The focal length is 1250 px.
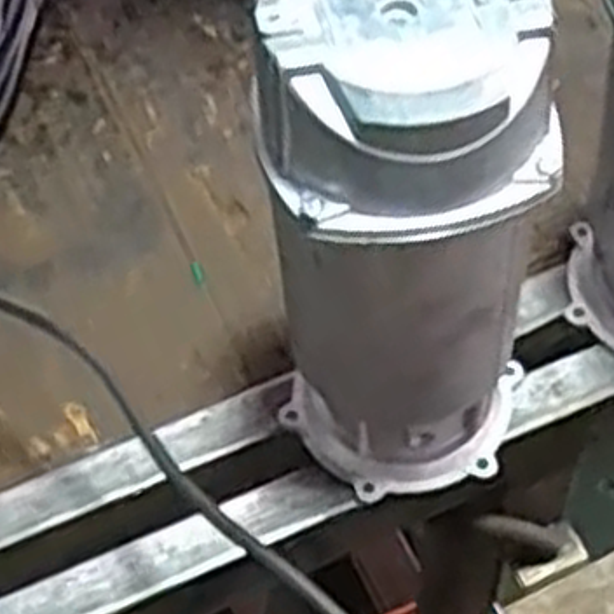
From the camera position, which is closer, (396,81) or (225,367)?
(396,81)

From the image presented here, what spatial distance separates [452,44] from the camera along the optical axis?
0.501 m

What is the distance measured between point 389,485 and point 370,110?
28.3cm

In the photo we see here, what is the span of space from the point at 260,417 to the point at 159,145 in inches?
9.37

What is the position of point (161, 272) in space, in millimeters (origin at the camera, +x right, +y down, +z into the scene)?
(-94, -22, 817)

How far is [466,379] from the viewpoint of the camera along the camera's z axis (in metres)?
0.629

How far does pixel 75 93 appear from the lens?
92.9cm

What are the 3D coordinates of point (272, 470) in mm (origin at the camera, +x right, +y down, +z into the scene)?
(-19, 94, 723)

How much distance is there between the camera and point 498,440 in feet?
2.347

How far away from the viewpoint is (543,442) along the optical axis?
2.453 feet

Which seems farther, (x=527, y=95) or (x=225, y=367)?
(x=225, y=367)

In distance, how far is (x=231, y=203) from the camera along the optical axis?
0.844m

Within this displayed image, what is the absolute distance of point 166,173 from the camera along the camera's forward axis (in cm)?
86.8

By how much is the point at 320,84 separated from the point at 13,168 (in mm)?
437

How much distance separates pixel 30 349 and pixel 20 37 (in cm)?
25.8

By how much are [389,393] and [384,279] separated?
97 millimetres

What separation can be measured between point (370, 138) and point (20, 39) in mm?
506

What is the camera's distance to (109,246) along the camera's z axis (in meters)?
0.835

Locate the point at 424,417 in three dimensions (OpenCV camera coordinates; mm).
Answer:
(62, 58, 652)

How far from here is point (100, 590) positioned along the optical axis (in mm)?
685

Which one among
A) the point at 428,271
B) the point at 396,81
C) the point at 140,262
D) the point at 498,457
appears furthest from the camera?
the point at 140,262

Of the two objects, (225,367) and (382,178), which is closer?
(382,178)

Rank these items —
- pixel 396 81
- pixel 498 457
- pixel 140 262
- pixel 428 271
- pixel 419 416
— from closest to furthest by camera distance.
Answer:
pixel 396 81
pixel 428 271
pixel 419 416
pixel 498 457
pixel 140 262
